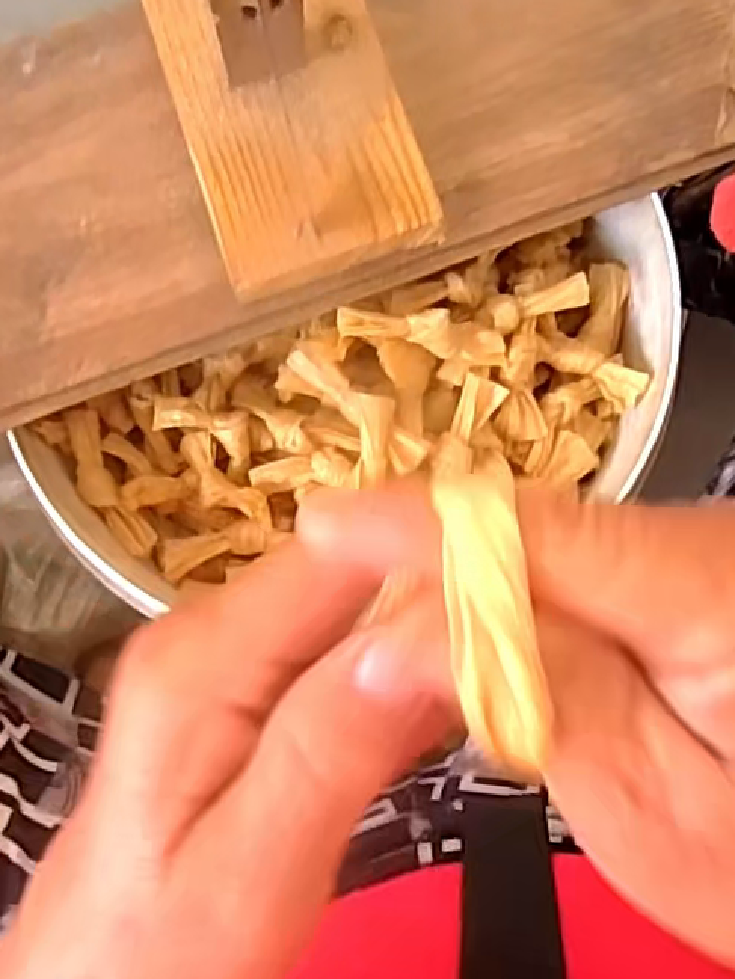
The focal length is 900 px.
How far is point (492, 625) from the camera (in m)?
0.14
